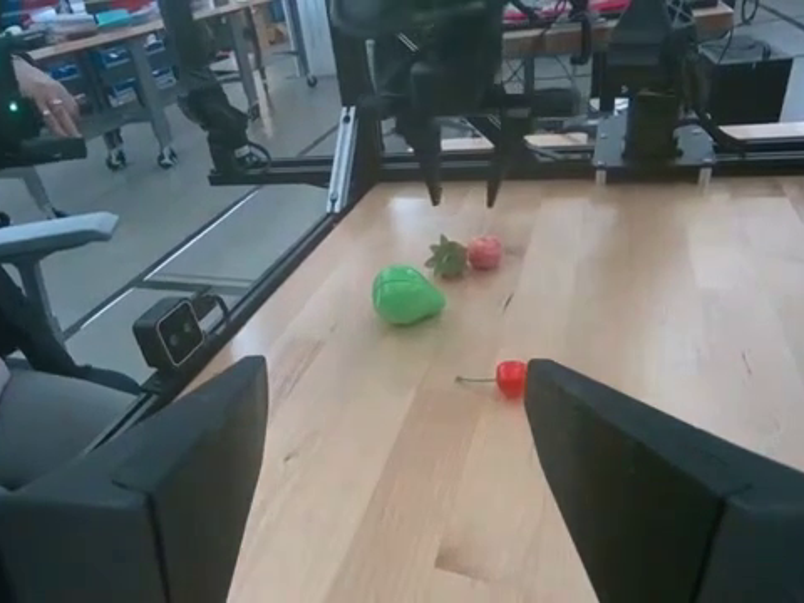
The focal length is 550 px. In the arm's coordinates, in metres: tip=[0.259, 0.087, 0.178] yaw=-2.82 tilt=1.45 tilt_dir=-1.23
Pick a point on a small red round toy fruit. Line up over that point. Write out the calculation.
Small red round toy fruit: at (484, 248)
Spot straight below the gripper: below the picture
Gap right in the picture: about 0.094 m
Gap up in the picture: about 0.395 m
Picture right, in the arm's axes = (cos(yaw), sin(yaw)) = (cos(-2.82), sin(-2.82)) = (-0.949, -0.316)
Picture up, in the arm's axes = (-sin(yaw), cos(yaw)) = (0.316, -0.949)
Move = gap right * picture right + gap up * picture up = 0.094 * (-0.949, -0.316) + 0.395 * (0.316, -0.949) = (0.036, -0.405) m
Target = tip + move = (0.259, 0.087) + (0.036, -0.405) = (0.295, -0.318) m
Length of the move = sqrt(0.036^2 + (-0.405)^2) = 0.407 m
Already lined up (within 0.02 m)? 0.407 >= 0.02, so no
